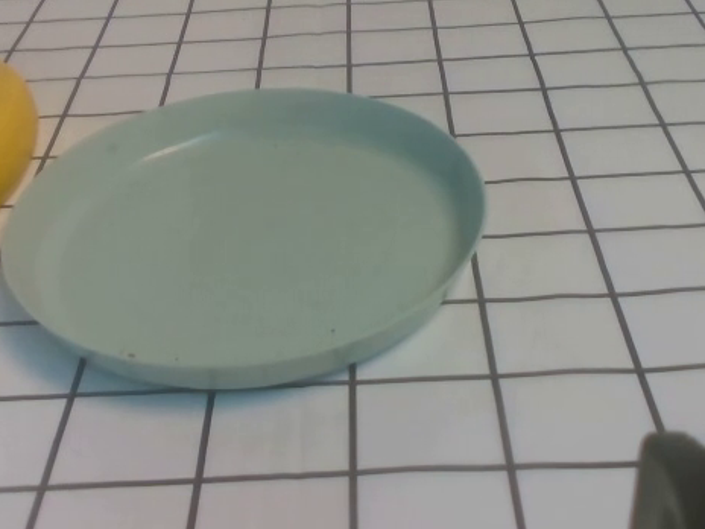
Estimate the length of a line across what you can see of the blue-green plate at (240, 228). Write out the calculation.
True size ≈ 19.5 cm
Opposite edges: (2, 269), (484, 211)
Size in pixels = √((484 - 2)² + (269 - 211)²) = 485 px
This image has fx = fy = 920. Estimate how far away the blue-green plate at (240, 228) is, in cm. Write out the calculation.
Depth = focal length × true size / size in pixels = 920 × 19.5 / 485 = 37.0 cm
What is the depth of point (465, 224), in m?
0.389
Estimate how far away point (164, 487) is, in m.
0.298
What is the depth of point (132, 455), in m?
0.309
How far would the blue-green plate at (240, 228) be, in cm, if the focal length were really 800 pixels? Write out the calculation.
Depth = focal length × true size / size in pixels = 800 × 19.5 / 485 = 32.2 cm
